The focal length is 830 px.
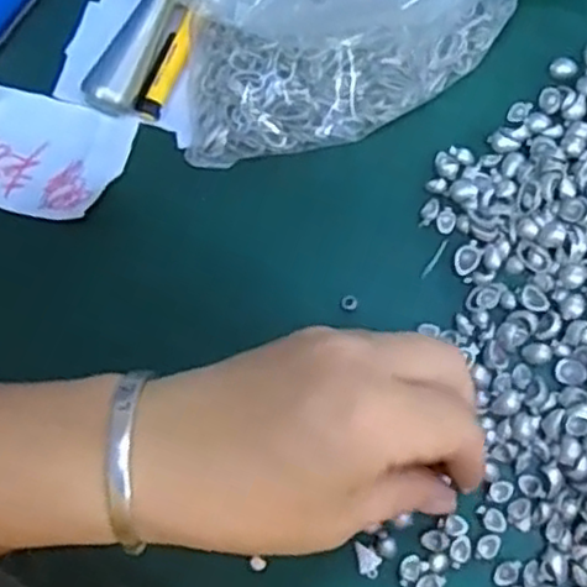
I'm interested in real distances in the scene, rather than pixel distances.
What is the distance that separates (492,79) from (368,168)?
0.066m

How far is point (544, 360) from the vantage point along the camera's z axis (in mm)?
322

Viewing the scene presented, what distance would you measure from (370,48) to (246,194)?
3.20 inches

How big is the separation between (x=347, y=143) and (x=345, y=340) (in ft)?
0.382

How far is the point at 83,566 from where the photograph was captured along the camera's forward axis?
0.338m

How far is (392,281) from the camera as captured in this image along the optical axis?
0.340 m

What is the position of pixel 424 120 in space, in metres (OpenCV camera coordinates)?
(0.057, -0.074, 0.347)

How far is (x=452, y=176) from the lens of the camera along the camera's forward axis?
1.108ft

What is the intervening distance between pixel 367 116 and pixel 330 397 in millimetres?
143

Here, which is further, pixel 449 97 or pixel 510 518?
pixel 449 97

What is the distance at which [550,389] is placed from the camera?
319 millimetres

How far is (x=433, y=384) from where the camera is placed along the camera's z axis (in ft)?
0.881

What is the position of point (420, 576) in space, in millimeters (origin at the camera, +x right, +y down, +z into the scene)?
(49, 106, 315)

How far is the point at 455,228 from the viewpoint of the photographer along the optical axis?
0.336 metres

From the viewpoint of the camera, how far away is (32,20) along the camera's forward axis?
1.255ft

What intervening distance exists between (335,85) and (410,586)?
0.199 metres

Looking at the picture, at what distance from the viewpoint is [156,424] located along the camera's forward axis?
0.260 m

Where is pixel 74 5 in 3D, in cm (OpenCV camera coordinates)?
(-9.7, -13.1, 38.2)

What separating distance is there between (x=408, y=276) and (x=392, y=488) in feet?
0.310
